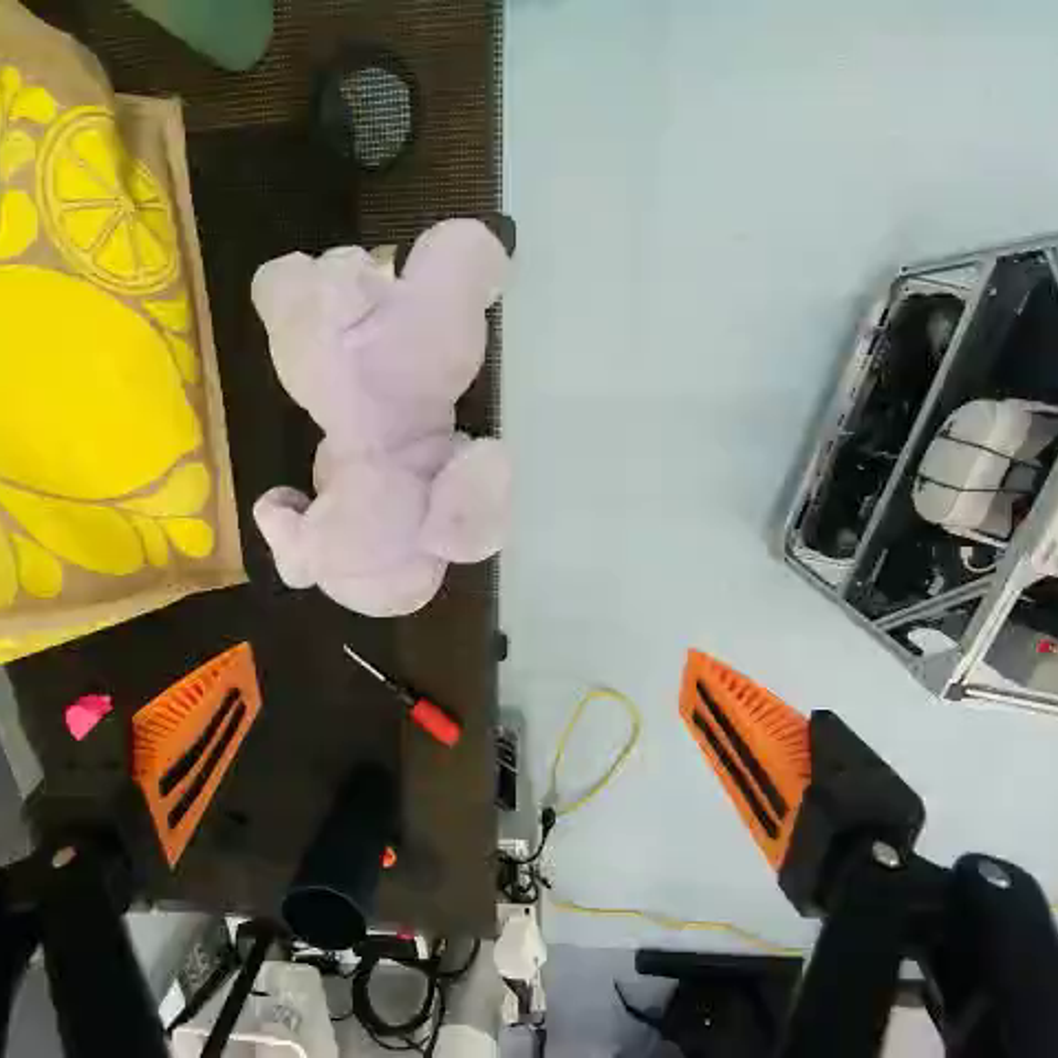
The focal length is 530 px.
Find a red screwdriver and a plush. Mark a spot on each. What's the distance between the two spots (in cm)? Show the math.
Red screwdriver: pixel (433, 721), depth ≈ 60.0 cm
Plush: pixel (382, 428), depth ≈ 36.8 cm
Difference across the image ≈ 28.1 cm
Depth difference = 60.0 - 36.8 = 23.2 cm
Total distance = sqrt(difference across the image^2 + depth difference^2) = sqrt(28.1^2 + 23.2^2) = 36.4 cm
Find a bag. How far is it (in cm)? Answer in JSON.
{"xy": [29, 419], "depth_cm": 39.5}
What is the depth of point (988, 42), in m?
0.810
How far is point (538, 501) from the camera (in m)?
1.177
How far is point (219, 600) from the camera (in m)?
0.599
